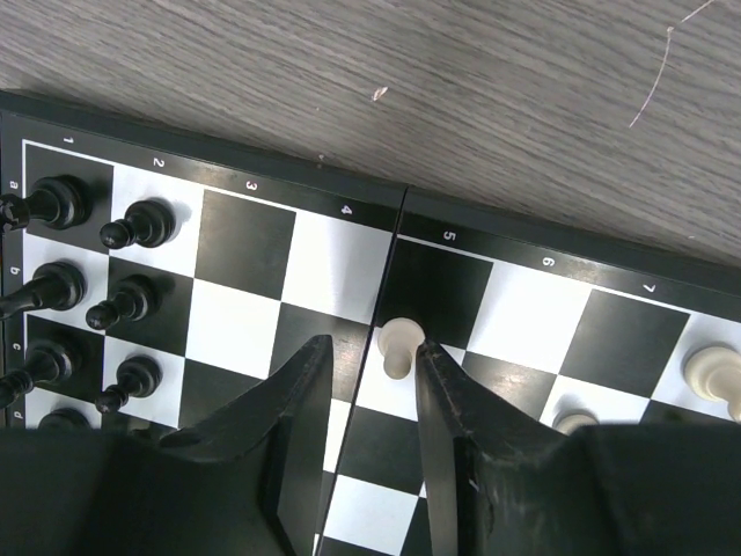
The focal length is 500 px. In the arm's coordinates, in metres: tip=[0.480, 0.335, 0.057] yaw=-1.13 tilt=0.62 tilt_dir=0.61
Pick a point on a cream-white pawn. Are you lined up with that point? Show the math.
Cream-white pawn: pixel (402, 346)
Where the gripper would land, going straight down: (378, 322)
Error right in the picture: about 0.009 m
Error up in the picture: about -0.003 m
Picture right, in the arm's axes = (cos(yaw), sin(yaw)) = (cos(-1.13), sin(-1.13)) = (0.427, -0.904)
Picture up, in the arm's axes = (-sin(yaw), cos(yaw)) = (0.904, 0.427)
Move = error right * picture right + error up * picture up = 0.009 * (0.427, -0.904) + (-0.003) * (0.904, 0.427) = (0.001, -0.009) m
New position = tip + move = (0.480, 0.335) + (0.001, -0.009) = (0.481, 0.326) m
Length of the move = sqrt(0.001^2 + (-0.009)^2) = 0.009 m
Lined up (within 0.02 m)? 0.009 < 0.02, so yes
